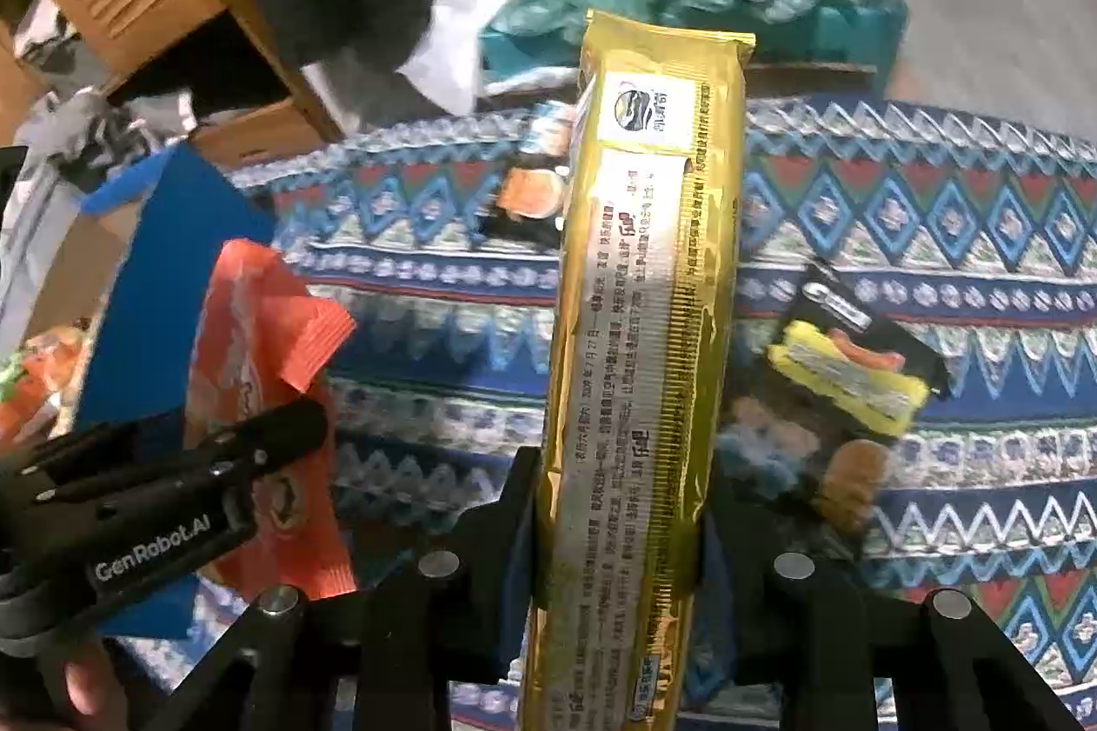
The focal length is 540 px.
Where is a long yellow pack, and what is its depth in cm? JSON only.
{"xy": [641, 335], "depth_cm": 9.5}
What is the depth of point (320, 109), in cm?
74.2
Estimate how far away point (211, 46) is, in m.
0.750
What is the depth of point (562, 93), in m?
0.406
